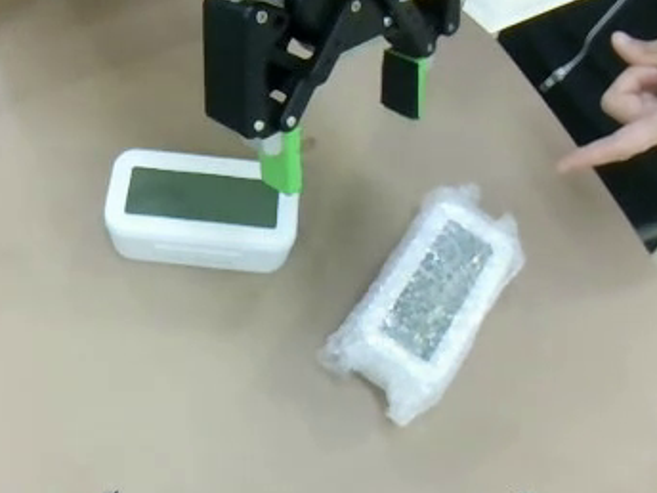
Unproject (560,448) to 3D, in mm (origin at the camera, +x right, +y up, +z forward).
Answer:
(182, -152, 500)

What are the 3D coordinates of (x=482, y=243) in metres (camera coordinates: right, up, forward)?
(0.114, 0.003, 0.505)

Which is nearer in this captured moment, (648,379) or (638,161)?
(648,379)

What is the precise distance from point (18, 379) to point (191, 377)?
126mm

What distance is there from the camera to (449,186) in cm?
58.3

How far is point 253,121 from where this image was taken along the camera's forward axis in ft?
0.916

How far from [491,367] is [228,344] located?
20.2 centimetres

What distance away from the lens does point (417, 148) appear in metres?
0.594

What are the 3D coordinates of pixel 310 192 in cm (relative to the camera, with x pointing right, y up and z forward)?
(-1.4, 4.4, 55.6)

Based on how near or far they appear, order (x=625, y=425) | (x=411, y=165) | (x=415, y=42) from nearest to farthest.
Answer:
(x=415, y=42)
(x=625, y=425)
(x=411, y=165)

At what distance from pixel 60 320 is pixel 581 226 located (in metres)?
0.443

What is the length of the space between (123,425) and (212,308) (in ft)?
0.352

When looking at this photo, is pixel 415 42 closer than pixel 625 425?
Yes

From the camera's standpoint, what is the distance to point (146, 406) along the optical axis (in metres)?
0.459

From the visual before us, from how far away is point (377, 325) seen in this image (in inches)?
18.18

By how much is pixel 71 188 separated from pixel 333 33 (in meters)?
0.317

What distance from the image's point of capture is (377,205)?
1.842 feet

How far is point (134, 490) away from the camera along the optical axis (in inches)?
17.03

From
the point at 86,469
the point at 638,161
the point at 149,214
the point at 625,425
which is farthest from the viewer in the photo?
the point at 638,161

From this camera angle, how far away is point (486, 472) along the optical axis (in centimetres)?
48.1

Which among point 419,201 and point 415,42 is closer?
point 415,42

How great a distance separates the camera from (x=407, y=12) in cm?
31.6

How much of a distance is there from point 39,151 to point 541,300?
429 mm
